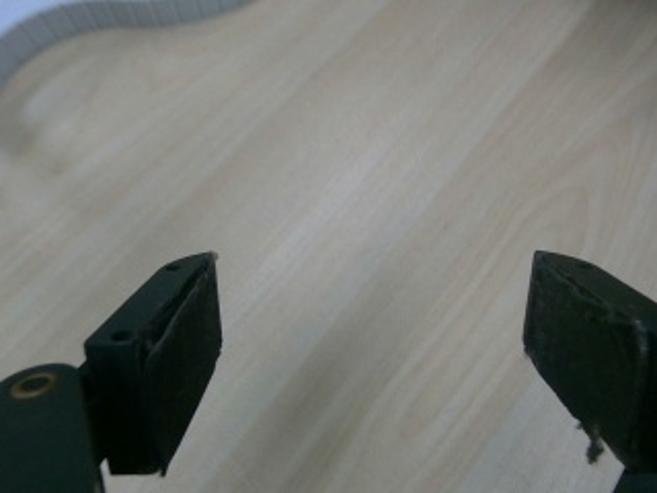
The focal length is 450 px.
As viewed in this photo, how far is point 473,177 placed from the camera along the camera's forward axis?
0.618 feet

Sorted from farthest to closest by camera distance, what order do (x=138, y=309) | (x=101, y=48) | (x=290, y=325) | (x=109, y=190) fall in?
(x=101, y=48) → (x=109, y=190) → (x=290, y=325) → (x=138, y=309)

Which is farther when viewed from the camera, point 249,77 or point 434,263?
point 249,77

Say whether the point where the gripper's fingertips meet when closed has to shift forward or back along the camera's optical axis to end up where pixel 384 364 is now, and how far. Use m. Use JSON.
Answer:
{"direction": "forward", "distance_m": 0.048}

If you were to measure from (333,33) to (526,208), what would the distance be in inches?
4.84

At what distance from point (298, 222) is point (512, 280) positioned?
3.44 inches

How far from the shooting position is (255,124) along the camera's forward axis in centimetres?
19.8

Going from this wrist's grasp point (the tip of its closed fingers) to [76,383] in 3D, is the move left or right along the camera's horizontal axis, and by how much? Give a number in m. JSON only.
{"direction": "left", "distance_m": 0.049}

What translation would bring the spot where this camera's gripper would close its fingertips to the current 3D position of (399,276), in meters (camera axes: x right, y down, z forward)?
(0.015, 0.004, 0.060)

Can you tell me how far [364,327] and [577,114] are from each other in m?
0.140

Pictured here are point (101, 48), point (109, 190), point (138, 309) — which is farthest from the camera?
point (101, 48)

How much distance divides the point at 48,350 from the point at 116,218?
55 mm

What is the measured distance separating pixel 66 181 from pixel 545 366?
190mm

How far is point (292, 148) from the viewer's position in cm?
19.3

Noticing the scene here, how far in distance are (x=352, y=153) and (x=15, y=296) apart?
144 mm

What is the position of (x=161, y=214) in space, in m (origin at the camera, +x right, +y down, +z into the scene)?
(-0.068, -0.013, 0.183)

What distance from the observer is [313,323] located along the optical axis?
0.167m

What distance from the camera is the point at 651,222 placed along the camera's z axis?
0.181 m

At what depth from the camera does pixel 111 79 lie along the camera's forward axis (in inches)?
8.15

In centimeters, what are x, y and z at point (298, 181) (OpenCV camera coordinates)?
(-1.2, -2.7, 18.8)

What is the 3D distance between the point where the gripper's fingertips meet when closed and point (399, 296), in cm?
6.0

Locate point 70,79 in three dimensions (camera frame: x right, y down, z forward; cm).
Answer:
(-11.9, -7.7, 20.7)

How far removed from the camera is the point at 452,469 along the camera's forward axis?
15.0 centimetres

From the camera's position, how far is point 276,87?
0.672 feet

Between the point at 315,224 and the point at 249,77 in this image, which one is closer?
the point at 315,224

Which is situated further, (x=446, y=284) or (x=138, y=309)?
(x=446, y=284)

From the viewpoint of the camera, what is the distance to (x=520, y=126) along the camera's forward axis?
198mm
